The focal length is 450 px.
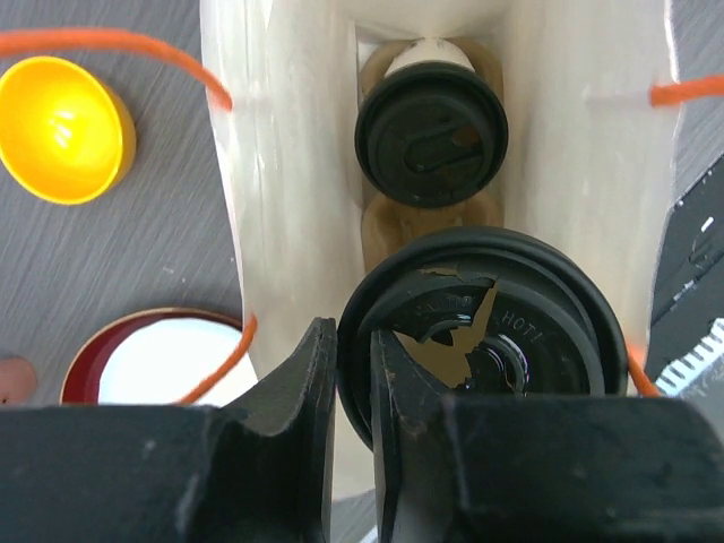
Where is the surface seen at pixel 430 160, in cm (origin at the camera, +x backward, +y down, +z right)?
(-25.6, -6.6, 3.9)

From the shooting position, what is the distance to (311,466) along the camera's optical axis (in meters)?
0.071

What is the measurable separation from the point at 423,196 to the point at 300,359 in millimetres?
187

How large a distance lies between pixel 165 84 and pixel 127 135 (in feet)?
0.213

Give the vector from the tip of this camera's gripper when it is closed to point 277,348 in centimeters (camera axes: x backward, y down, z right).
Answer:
(-2.7, 1.2, -3.0)

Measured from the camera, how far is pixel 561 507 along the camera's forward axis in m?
0.030

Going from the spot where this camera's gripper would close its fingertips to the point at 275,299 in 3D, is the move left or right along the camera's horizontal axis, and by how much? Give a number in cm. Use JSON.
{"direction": "left", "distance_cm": 3.2}

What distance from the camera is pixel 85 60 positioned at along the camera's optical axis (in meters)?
0.388

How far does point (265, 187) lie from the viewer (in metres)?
0.168

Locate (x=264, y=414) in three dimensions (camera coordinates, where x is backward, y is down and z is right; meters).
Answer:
(-0.073, 0.023, -0.016)

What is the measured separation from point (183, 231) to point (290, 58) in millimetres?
277

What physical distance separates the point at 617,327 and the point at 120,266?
1.456 feet

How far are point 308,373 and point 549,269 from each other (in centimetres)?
7.7

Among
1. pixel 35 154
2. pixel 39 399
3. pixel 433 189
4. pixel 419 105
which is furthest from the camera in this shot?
pixel 39 399

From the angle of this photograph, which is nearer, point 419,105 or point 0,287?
point 419,105

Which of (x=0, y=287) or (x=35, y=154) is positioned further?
(x=0, y=287)

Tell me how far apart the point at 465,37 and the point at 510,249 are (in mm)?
285

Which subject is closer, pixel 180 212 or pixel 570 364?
pixel 570 364

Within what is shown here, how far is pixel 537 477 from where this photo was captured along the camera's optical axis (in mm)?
31

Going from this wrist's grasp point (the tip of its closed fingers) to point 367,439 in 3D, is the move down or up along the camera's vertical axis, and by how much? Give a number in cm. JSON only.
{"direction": "down", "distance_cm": 3.7}

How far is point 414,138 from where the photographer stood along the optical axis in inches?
9.72

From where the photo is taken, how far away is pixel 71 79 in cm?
35.2

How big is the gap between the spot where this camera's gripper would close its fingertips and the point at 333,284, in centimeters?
11.0

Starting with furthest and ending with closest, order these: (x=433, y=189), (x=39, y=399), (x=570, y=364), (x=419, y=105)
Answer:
(x=39, y=399) → (x=433, y=189) → (x=419, y=105) → (x=570, y=364)

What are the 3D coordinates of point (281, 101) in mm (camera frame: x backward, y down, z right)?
(-180, -70, -33)

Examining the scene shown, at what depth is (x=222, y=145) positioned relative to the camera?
5.30 inches

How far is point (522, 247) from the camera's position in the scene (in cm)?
12.9
